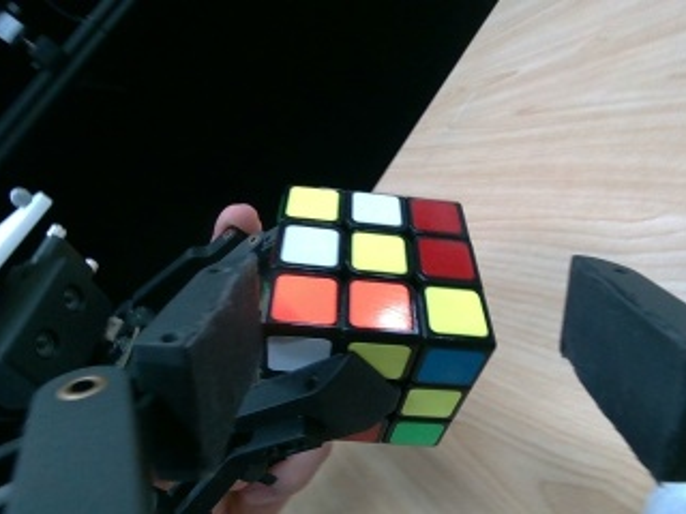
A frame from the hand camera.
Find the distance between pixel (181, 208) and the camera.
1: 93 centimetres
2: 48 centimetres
1: 93 centimetres
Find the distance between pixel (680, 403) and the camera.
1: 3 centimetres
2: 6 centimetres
2: 6 centimetres
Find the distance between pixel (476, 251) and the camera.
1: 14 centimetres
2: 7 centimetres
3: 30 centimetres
3: 30 centimetres
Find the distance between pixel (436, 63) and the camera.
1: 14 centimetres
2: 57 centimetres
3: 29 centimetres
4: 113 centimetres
4: 113 centimetres
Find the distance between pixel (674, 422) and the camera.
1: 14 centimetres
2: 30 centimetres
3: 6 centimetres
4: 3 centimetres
3: 6 centimetres
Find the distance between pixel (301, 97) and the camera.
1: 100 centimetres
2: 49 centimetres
1: 100 centimetres
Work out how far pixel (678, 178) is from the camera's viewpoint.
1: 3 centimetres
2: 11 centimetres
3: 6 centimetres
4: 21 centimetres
4: 21 centimetres
